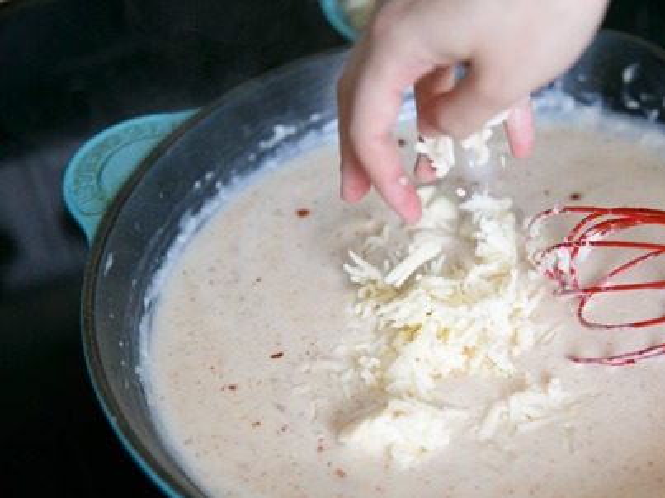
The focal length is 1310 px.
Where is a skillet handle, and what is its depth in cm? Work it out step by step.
Pixel: (111, 164)
Endpoints: (70, 213), (192, 109)
Size in pixels = sqrt((192 - 70)^2 + (213 - 109)^2) = 160 px
Actual size: about 6.9 cm
Depth = focal length * actual size / size in pixels = 1310 * 6.9 / 160 = 56.5 cm
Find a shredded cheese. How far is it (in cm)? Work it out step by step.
Pixel: (446, 325)
Endpoints: (419, 457), (476, 193)
Size in pixels = sqrt((476 - 419)^2 + (457 - 193)^2) = 270 px
Actual size: about 10.4 cm
Depth = focal length * actual size / size in pixels = 1310 * 10.4 / 270 = 50.5 cm
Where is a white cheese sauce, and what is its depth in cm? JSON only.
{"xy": [490, 479], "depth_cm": 47.4}
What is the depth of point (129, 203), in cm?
53.8
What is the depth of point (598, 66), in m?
0.609
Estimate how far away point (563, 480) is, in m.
0.474
